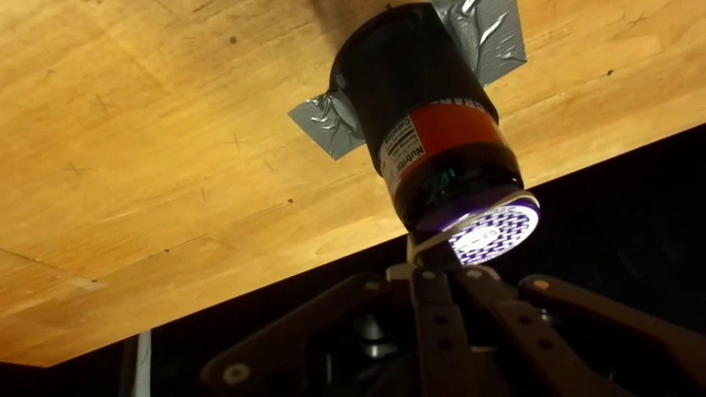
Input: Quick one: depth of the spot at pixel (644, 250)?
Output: Around 728 mm
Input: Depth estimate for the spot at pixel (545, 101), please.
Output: Around 345 mm
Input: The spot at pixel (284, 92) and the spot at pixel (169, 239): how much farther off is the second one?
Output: Around 114 mm
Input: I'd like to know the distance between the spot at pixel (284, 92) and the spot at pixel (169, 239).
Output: Around 204 mm
